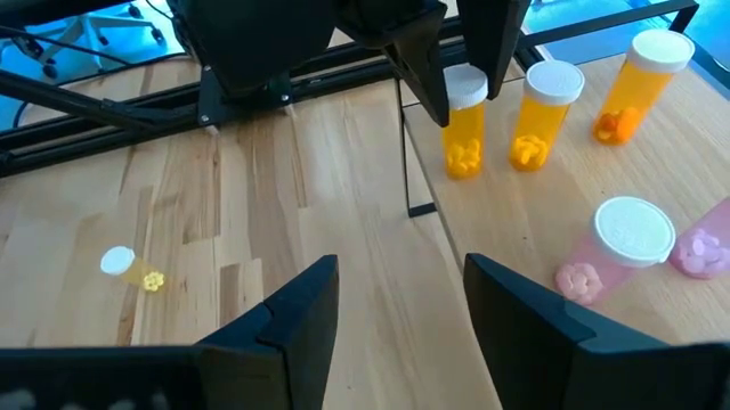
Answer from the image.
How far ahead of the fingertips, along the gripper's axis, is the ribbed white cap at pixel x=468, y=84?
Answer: About 3.9 inches along the axis.
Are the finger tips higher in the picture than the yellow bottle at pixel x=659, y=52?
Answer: Nope.
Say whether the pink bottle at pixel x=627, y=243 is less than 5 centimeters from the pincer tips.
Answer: nope
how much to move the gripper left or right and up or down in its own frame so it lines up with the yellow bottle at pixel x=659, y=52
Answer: The in-plane displacement from the gripper axis to the yellow bottle at pixel x=659, y=52 amounts to 5.2 inches to the right and 2.5 inches up.
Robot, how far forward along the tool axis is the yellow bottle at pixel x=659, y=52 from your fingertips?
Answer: 4.0 inches ahead.
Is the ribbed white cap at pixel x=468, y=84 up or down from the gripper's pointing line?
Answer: For pointing at the ribbed white cap at pixel x=468, y=84, the required vertical shift in the gripper frame is up.
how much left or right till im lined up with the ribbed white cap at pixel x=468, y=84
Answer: Around 1.5 inches to the right.
